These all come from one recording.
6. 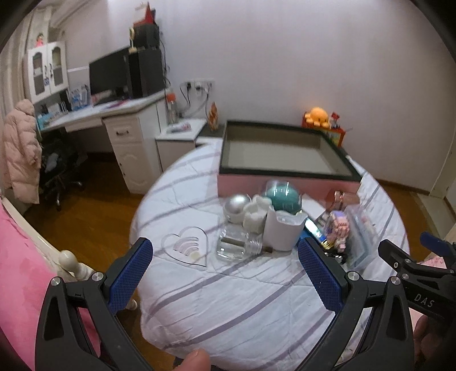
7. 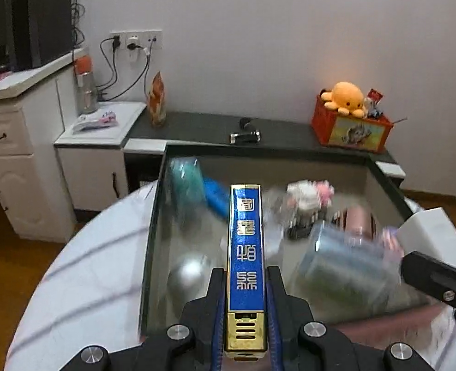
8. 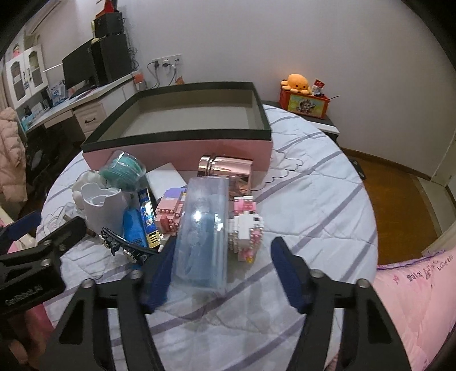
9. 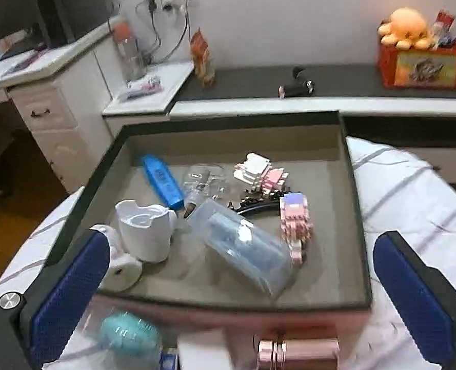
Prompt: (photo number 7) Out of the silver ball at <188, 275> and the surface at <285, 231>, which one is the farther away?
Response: the surface at <285, 231>

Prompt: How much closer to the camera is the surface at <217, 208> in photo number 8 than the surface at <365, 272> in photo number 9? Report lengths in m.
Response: 0.089 m

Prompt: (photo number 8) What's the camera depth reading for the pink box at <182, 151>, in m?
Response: around 0.204 m

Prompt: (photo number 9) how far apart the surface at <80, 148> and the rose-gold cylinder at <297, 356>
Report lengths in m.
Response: around 1.158 m

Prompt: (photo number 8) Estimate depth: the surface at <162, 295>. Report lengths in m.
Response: around 0.074 m

